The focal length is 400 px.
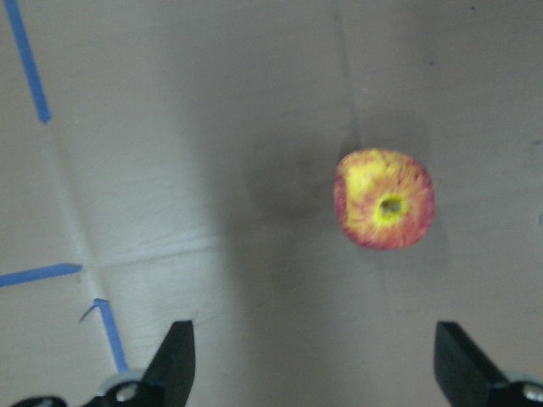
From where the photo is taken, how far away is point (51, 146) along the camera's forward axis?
296mm

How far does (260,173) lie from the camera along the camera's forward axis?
29.6 cm

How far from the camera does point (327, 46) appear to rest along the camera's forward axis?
0.903 ft

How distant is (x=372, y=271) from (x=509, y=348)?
13.7cm

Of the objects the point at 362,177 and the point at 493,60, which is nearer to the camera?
the point at 362,177

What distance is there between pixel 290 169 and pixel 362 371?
0.183 metres

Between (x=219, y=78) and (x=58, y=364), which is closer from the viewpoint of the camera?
(x=219, y=78)

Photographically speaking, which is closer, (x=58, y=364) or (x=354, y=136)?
(x=354, y=136)

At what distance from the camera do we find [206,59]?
0.910ft

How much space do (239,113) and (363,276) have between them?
159mm

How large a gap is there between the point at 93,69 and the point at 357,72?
0.611 feet

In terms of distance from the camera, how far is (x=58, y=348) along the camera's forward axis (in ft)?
1.083

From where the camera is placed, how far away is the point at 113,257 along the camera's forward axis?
1.022 ft

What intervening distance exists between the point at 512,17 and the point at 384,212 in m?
0.168

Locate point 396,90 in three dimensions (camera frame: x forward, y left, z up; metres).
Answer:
(0.282, -0.084, 0.080)

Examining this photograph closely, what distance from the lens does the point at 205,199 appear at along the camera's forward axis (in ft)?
0.987

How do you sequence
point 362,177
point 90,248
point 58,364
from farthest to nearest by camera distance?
point 58,364 → point 90,248 → point 362,177

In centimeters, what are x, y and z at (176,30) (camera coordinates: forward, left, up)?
(27.3, 7.0, 11.9)

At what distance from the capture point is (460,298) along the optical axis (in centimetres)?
31.9

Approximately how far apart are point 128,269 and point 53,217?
69 mm

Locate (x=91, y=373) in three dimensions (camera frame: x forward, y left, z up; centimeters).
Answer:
(33.6, 15.9, -14.5)

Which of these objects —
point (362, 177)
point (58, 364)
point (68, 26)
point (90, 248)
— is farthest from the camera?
point (58, 364)

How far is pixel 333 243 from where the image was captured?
30.9 cm
